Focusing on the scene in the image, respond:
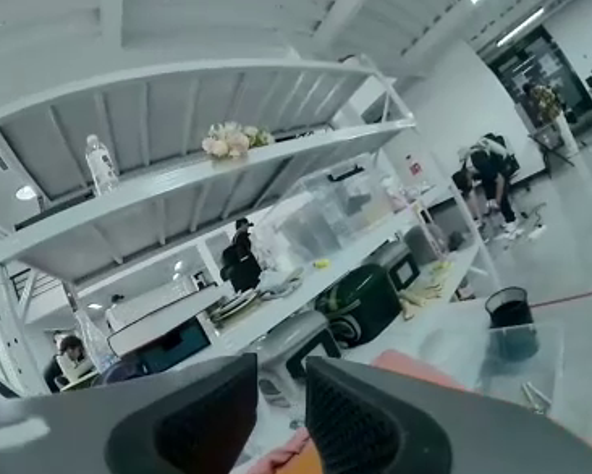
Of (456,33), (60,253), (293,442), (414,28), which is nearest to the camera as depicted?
(293,442)

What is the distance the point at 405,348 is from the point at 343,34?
3.01m

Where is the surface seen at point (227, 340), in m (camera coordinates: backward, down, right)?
(-0.522, 0.238, -0.156)

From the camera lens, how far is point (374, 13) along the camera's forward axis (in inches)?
81.24

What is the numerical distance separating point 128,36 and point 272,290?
185.5cm

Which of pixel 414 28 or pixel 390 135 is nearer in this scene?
pixel 390 135

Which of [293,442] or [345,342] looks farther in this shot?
[345,342]

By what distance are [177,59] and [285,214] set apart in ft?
4.64

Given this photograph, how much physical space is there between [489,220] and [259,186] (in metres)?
2.95

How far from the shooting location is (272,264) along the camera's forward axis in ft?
3.15

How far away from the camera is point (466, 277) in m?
1.62

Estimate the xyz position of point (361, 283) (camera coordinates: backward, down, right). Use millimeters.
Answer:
(-992, 195, 273)

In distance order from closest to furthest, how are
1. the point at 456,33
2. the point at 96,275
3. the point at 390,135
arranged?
1. the point at 96,275
2. the point at 390,135
3. the point at 456,33

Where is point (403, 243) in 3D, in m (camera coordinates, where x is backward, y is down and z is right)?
(-1.322, 0.037, 0.607)

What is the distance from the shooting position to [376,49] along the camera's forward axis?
9.000 feet

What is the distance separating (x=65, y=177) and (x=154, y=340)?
0.92 m

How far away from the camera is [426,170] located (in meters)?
1.39

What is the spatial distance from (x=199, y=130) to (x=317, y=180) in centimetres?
69.4

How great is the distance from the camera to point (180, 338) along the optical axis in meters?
0.47

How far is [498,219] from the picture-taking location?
265.0 centimetres

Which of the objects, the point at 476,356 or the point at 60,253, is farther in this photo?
the point at 476,356

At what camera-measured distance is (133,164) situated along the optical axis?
1040mm

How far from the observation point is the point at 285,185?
1.23 meters
